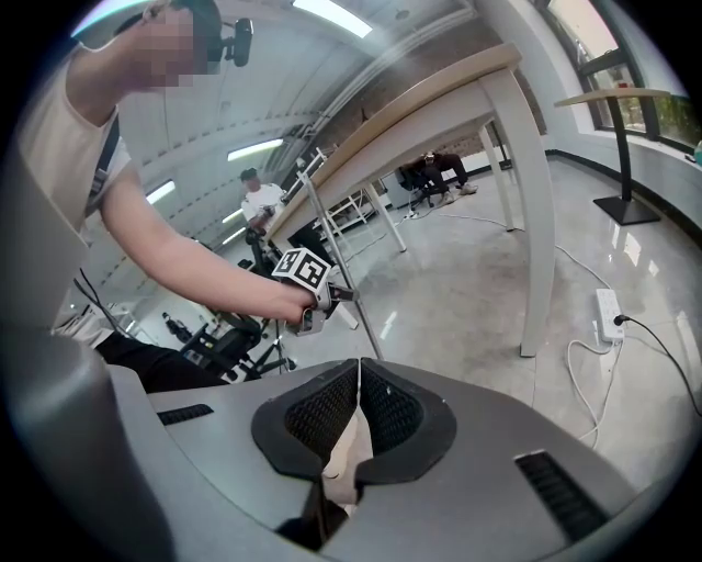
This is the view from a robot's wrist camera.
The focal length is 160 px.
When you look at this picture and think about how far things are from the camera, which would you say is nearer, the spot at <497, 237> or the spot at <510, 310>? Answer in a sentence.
Looking at the spot at <497, 237> and the spot at <510, 310>, what sits nearer the lens is the spot at <510, 310>.

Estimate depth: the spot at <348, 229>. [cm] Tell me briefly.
Measured from the camera, the spot at <348, 229> is 405.1cm away.

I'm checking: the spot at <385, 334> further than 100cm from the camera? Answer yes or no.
no

